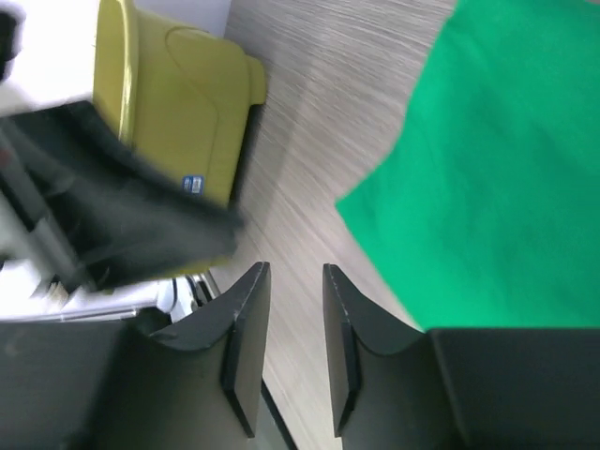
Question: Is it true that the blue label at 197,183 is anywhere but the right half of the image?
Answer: yes

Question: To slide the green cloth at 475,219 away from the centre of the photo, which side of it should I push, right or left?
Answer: left

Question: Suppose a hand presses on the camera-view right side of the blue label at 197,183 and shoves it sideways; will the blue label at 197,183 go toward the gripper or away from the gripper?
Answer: away from the gripper

